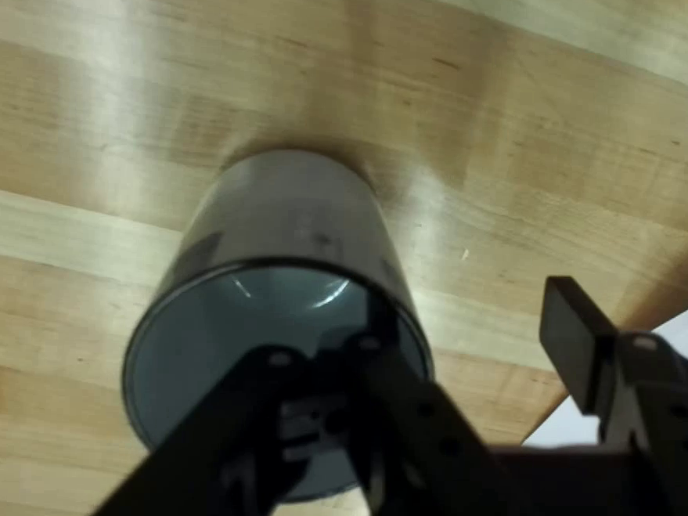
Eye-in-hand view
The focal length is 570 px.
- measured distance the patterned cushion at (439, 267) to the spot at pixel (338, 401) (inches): Not in frame.
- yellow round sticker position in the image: Not found.
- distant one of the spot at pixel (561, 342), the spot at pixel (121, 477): spot at pixel (121, 477)
